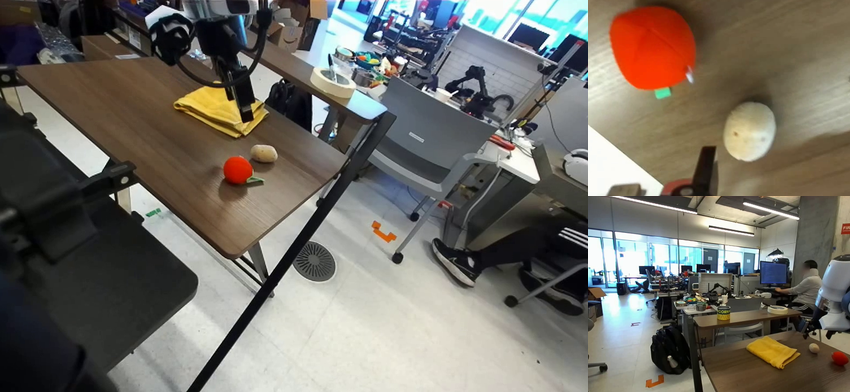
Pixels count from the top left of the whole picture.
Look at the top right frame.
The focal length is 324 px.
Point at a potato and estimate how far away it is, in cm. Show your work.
Pixel: (750, 131)
Opposite edges: (743, 160), (756, 101)
Size in the image = √((756 - 743)² + (160 - 101)²) = 60 px
True size ≈ 5.0 cm
Depth = focal length · true size / size in the image = 324 · 5.0 / 60 = 27.0 cm
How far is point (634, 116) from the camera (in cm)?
27.7
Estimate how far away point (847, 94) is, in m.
0.248
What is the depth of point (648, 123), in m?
0.282
